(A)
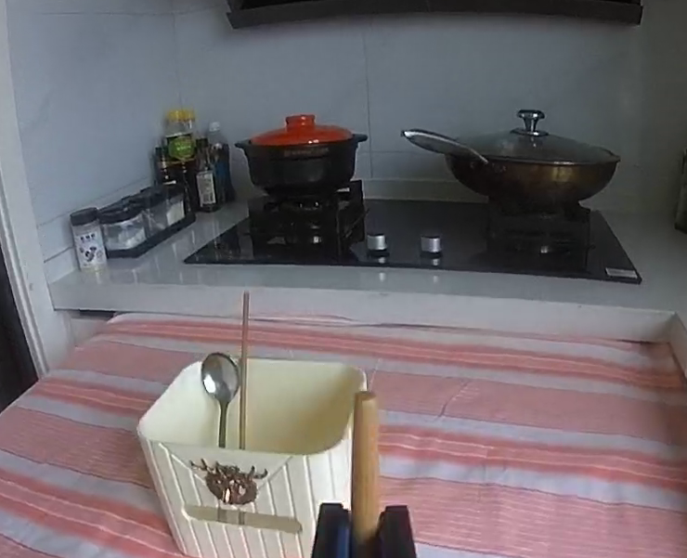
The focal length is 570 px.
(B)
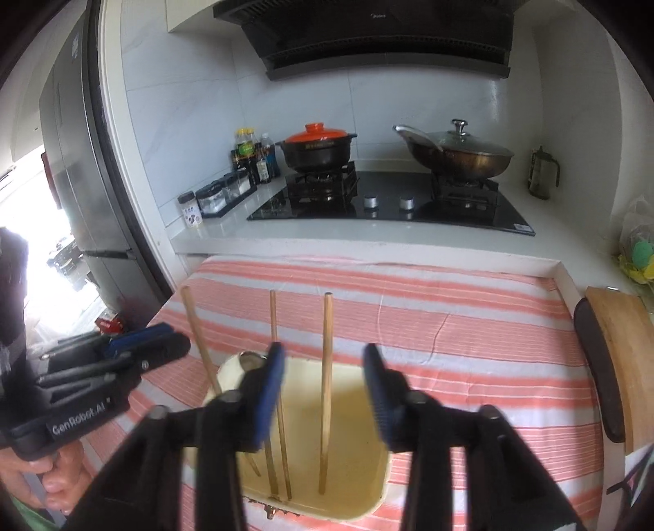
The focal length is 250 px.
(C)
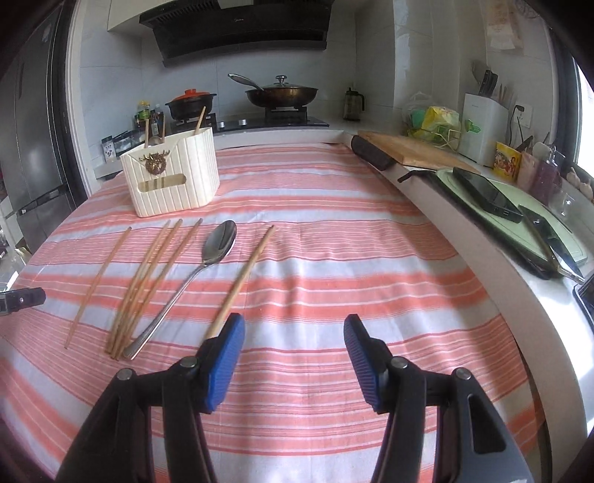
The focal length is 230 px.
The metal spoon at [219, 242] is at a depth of 264 mm.
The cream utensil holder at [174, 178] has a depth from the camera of 323 mm.
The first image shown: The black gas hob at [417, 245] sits 973 mm from the camera.
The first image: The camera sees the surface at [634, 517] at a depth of 426 mm.
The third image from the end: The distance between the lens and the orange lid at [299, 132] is 1044 mm.
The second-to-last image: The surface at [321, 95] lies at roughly 789 mm from the camera.
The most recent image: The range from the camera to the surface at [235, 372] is 156 mm.
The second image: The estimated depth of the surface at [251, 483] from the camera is 211 mm.
